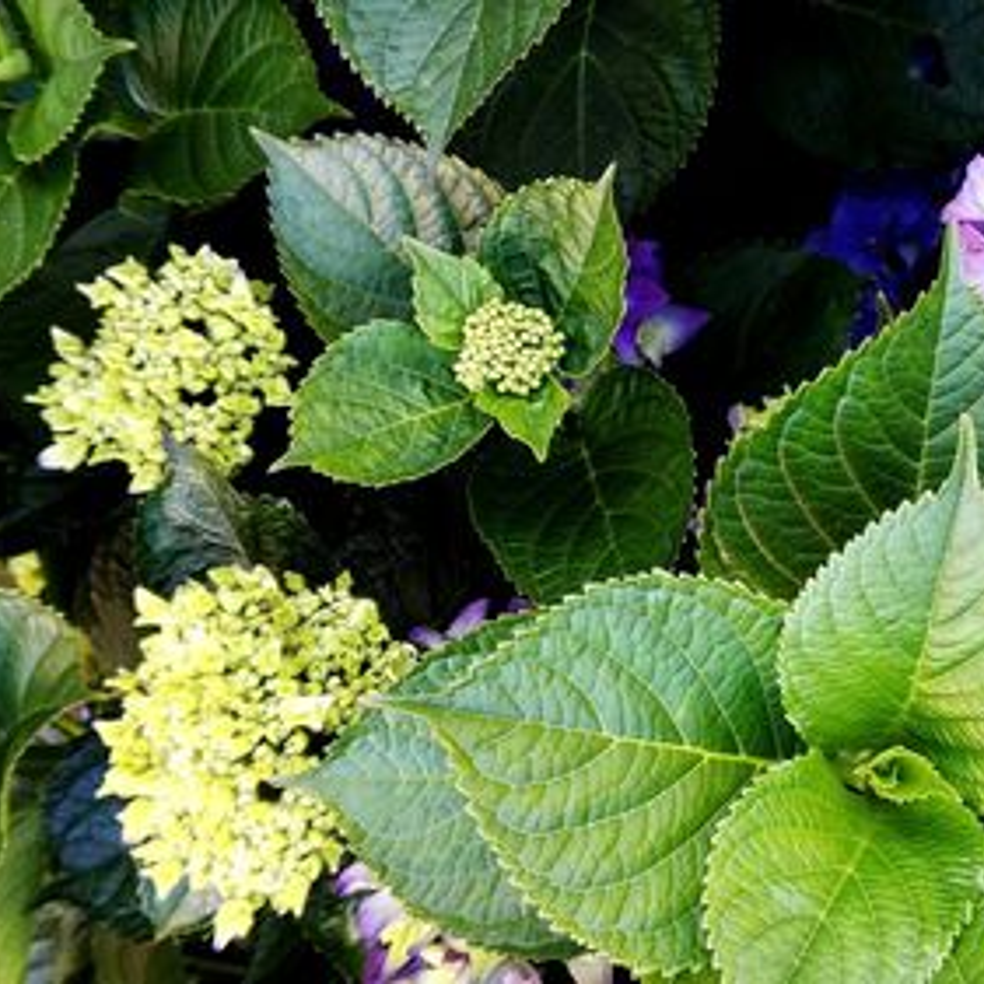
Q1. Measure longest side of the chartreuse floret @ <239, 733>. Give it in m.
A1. around 0.087 metres

